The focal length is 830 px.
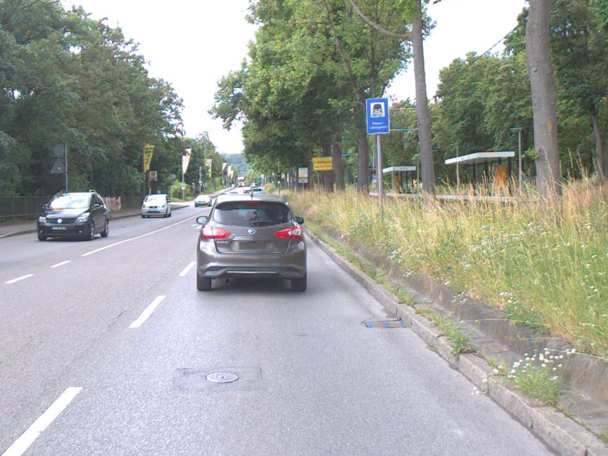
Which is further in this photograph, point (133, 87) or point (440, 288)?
point (133, 87)

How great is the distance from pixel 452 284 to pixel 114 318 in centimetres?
419

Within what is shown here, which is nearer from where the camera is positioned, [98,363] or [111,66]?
[98,363]

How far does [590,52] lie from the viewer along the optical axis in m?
42.8

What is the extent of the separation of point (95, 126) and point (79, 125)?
255cm

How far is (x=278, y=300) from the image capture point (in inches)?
483

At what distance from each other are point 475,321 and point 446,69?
6590cm

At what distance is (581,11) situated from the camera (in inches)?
1588

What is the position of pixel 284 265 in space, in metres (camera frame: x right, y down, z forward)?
(-0.30, 0.54, 12.45)

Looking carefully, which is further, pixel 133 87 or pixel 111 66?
pixel 133 87

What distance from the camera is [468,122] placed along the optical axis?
69457mm

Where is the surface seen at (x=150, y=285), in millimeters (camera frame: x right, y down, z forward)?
(-2602, 931, 13878)

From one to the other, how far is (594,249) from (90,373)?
4649 millimetres

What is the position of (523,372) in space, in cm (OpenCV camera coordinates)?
(154, 96, 599)

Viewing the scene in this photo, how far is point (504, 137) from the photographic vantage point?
62853 millimetres

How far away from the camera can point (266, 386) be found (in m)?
6.90

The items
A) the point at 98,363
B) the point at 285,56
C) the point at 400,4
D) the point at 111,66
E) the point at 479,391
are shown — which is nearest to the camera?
the point at 479,391

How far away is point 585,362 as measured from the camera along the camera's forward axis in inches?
242

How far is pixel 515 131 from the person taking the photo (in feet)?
196

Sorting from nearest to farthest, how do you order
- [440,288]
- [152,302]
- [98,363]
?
[98,363]
[440,288]
[152,302]

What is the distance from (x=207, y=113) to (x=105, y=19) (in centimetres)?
1268

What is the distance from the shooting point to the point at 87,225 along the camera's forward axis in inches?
1038

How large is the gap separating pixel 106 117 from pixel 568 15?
88.3 ft
